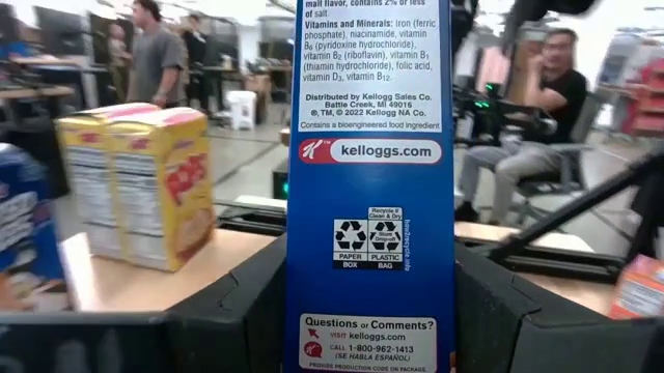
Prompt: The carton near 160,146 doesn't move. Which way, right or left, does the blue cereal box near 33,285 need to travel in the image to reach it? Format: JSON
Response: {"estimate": "right"}

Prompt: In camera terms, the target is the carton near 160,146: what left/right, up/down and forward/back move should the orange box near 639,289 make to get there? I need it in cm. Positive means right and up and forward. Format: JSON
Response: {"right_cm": -45.8, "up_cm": 14.0, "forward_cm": -11.3}

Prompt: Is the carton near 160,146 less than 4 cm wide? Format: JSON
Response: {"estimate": false}

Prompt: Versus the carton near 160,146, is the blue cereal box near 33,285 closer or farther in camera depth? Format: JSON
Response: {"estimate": "closer"}

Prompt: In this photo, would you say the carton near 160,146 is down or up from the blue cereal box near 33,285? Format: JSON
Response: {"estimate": "up"}

